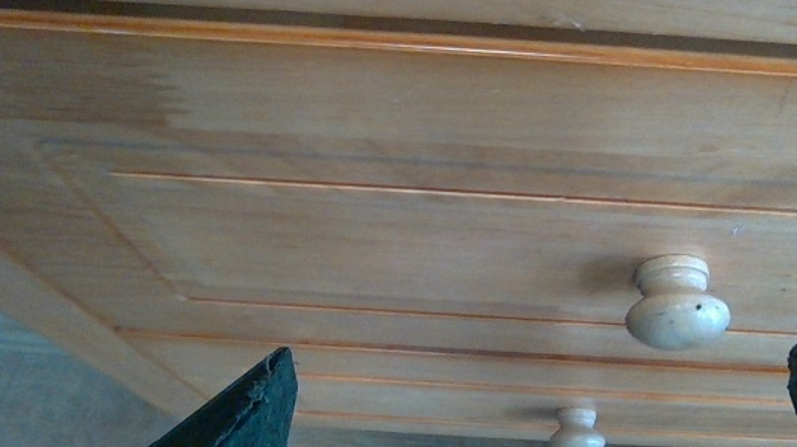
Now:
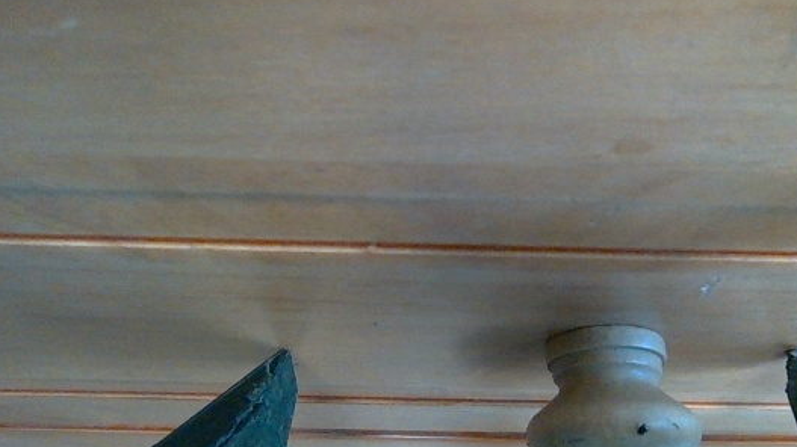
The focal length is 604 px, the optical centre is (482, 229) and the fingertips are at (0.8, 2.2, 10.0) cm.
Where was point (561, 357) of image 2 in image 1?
[647, 273]
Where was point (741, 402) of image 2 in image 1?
[753, 329]
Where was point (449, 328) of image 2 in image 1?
[581, 254]
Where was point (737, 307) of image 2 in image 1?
[752, 243]
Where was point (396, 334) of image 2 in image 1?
[548, 258]
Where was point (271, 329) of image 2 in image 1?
[475, 253]
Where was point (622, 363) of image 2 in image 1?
[684, 276]
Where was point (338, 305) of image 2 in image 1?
[524, 235]
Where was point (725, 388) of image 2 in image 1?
[743, 314]
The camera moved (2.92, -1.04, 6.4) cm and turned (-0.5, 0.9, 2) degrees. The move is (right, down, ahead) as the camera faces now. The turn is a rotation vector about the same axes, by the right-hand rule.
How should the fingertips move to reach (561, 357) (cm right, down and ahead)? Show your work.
Same point in image 1: (647, 273)
Lens distortion: small
Corrected for the turn = (647, 273) rotated by (0.5, -0.9, -2) degrees = (638, 262)
Disparity in y = 262 - 357 = -95 px
Pixels from centre = 262 - 229 = 33 px
Depth = (focal length * move down - pixels from centre * move ahead) / disparity = (604 * (-1.04) - 33 * 6.4) / (-95) = (-628.16 - 211.2) / (-95) = -839.36 / (-95) = 8.8 cm
Right of the camera = (x - centre x) * depth / focal length = (561 - 482) * 8.8 / 604 = 1.2 cm
Down from the camera = (y - centre y) * depth / focal length = (357 - 229) * 8.8 / 604 = 1.9 cm
From the fingertips = (right, down, depth) - fingertips = (1.2, 1.9, 8.8) - (0.8, 2.2, 10.0) = (0.4, -0.3, -1.2) cm
Between the fingers? yes
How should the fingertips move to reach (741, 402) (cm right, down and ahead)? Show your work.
Same point in image 1: (753, 329)
Lens distortion: small
Corrected for the turn = (753, 329) rotated by (0.5, -0.9, -2) degrees = (745, 314)
Disparity in y = 314 - 402 = -88 px
Pixels from centre = 314 - 229 = 85 px
Depth = (focal length * move down - pixels from centre * move ahead) / disparity = (604 * (-1.04) - 85 * 6.4) / (-88) = (-628.16 - 544) / (-88) = -1172.16 / (-88) = 13.3 cm
Right of the camera = (x - centre x) * depth / focal length = (741 - 482) * 13.3 / 604 = 5.7 cm
Down from the camera = (y - centre y) * depth / focal length = (402 - 229) * 13.3 / 604 = 3.8 cm
From the fingertips = (right, down, depth) - fingertips = (5.7, 3.8, 13.3) - (0.8, 2.2, 10.0) = (4.9, 1.6, 3.3) cm
Between the fingers? no
